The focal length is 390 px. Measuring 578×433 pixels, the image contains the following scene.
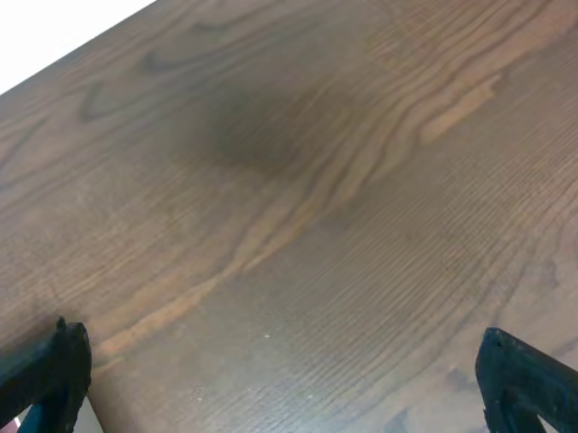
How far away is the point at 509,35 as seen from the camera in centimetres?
43.8

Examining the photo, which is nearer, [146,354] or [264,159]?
[146,354]

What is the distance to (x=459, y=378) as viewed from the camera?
1.127ft

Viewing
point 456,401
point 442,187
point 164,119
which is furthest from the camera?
point 164,119

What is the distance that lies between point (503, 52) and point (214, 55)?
32.6 cm

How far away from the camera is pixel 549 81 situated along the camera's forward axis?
1.375 feet

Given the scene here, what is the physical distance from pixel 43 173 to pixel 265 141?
9.76 inches

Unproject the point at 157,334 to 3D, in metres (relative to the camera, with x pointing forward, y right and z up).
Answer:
(0.369, -0.125, -0.113)

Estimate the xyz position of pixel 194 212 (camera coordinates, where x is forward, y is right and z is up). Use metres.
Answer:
(0.401, -0.097, 0.004)

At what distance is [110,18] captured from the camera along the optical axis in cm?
46.4

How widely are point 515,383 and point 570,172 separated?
0.40 m

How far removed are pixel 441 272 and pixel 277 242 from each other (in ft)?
0.52

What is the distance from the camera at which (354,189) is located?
0.40 m

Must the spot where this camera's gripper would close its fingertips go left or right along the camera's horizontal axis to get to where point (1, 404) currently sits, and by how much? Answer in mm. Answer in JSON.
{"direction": "left", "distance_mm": 48}

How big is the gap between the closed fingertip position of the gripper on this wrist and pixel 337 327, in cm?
27.9

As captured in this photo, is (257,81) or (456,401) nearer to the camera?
(456,401)

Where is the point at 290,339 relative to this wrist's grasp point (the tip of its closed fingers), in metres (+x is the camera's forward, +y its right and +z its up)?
(0.266, 0.003, -0.079)

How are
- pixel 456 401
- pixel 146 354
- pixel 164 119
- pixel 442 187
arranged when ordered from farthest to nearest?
pixel 164 119
pixel 442 187
pixel 146 354
pixel 456 401

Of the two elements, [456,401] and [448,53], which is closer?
[456,401]

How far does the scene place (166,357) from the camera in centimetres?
36.3

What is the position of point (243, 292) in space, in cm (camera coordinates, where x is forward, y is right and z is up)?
(37.5, -4.3, -7.3)

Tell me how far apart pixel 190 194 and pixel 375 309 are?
21.7 centimetres

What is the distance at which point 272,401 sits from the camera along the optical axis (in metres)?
0.35

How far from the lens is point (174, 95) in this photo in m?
0.44

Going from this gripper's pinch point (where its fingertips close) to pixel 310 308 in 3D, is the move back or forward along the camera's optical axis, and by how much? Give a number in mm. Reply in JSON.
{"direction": "forward", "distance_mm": 272}

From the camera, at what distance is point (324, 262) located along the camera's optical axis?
14.91 inches

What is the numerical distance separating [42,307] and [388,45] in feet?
1.52
